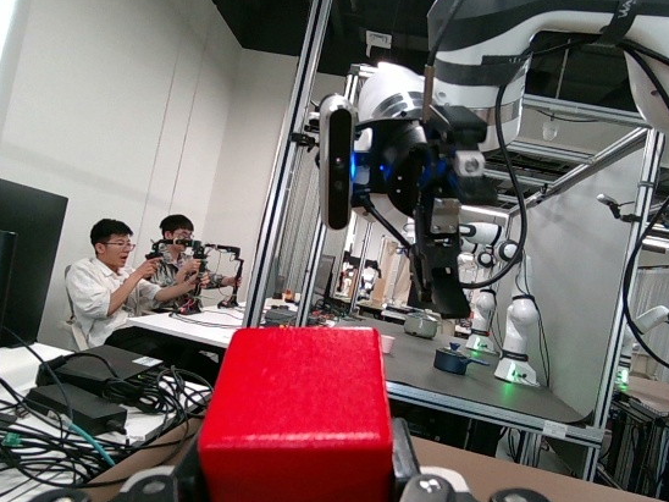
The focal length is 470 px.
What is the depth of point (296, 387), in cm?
12.6
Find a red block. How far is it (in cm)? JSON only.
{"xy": [294, 442], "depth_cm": 11.2}
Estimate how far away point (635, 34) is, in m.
0.51
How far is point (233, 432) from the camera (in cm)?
11.4
